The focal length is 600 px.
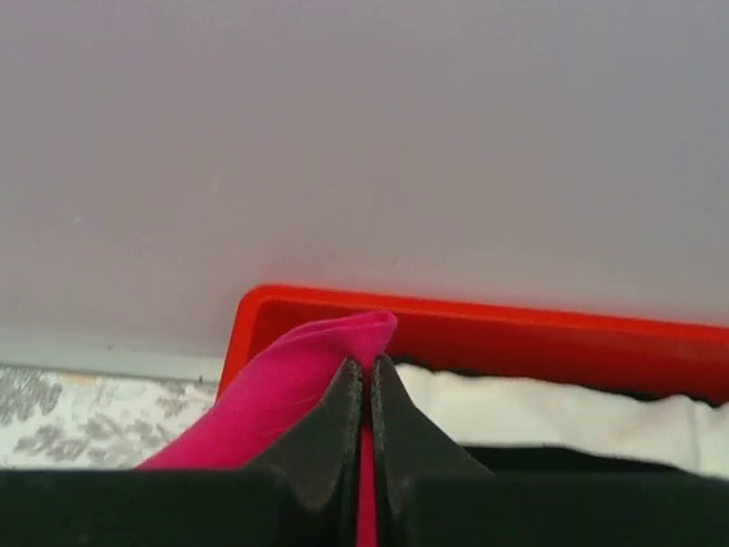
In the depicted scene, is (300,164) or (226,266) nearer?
(300,164)

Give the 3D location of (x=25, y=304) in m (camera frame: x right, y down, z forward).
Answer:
(-0.249, 0.023, 0.440)

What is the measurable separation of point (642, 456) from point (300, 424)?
343mm

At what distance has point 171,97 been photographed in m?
0.293

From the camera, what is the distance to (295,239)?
36.8cm

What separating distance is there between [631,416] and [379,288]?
19.1 centimetres

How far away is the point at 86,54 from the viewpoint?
0.277 meters

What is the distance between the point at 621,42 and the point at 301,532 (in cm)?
26.7

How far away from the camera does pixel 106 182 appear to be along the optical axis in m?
0.341

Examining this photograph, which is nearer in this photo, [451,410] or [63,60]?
[63,60]

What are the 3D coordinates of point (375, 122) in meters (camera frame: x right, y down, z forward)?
(0.005, -0.074, 0.298)

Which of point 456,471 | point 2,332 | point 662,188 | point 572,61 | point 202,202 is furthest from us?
point 2,332

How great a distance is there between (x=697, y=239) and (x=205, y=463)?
0.310m

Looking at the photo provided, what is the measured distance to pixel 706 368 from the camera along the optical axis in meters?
0.411

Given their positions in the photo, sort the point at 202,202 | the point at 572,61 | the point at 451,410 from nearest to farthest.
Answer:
the point at 572,61 < the point at 202,202 < the point at 451,410

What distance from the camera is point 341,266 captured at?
38.6cm

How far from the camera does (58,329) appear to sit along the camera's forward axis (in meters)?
0.458

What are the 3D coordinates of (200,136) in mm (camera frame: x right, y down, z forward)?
(-84, -70, 311)

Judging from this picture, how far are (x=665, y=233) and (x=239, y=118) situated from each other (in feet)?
0.805

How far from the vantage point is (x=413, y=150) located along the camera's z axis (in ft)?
1.013

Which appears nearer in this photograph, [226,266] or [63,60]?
[63,60]

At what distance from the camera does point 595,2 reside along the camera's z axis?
24.2 cm

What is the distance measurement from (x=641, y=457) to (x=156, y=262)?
0.335 metres
